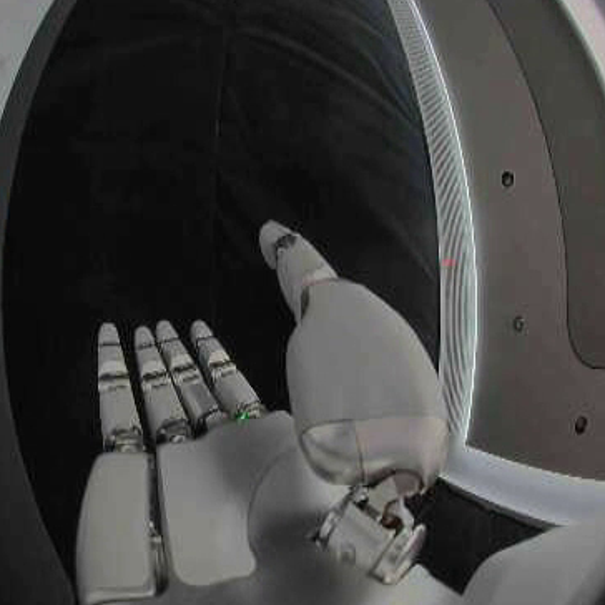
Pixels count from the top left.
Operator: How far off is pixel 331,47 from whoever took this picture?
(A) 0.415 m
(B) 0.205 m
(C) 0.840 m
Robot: (C)
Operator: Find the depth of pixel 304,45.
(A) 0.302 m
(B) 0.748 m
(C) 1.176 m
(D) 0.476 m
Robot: (B)
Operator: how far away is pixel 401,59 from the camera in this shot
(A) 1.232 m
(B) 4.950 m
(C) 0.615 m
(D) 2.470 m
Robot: (A)
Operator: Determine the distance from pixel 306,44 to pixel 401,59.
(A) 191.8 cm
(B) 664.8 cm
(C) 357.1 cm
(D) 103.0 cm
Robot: (D)
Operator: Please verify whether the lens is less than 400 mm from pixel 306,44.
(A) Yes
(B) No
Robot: (B)
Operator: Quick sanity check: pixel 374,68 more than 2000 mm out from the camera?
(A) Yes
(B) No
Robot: (B)
